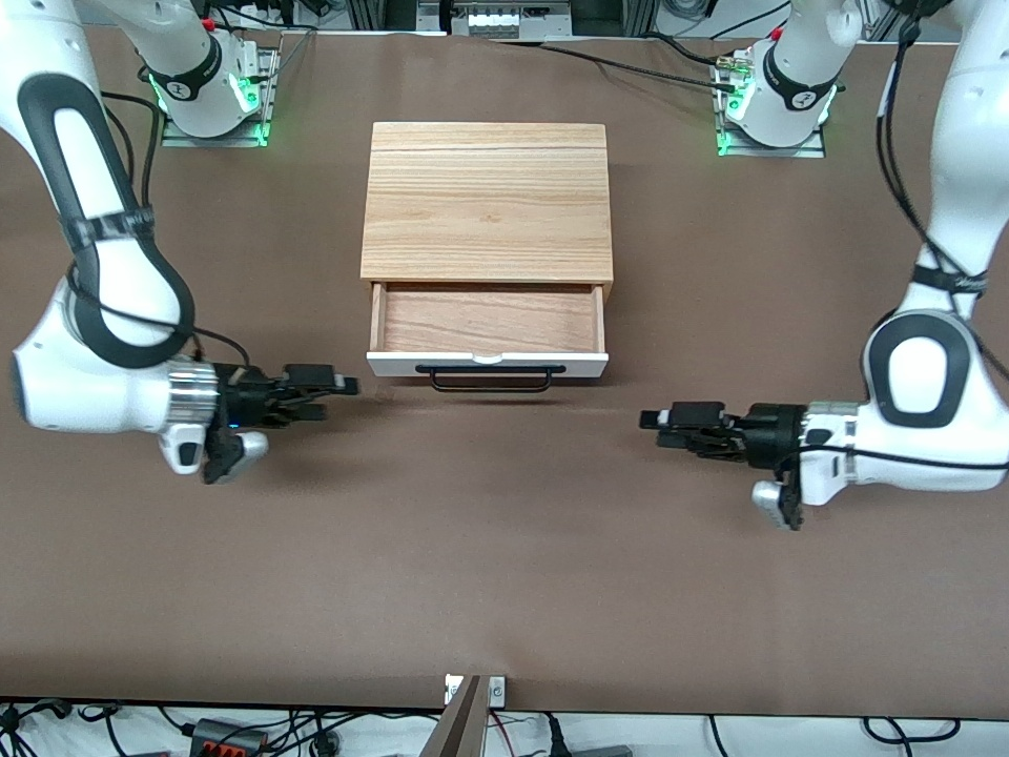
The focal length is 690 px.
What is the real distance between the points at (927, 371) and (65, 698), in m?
1.148
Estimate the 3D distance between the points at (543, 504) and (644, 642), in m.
0.244
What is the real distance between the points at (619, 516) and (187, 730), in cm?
67.7
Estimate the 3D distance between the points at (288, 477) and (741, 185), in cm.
92.8
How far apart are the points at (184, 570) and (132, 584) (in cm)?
7.7
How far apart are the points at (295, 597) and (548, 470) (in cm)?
42.1
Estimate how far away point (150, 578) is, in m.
1.012
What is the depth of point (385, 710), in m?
0.968
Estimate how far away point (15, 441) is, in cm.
108.4
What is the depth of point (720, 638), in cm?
98.8
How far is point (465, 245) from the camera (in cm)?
95.4
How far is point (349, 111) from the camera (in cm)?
129.0
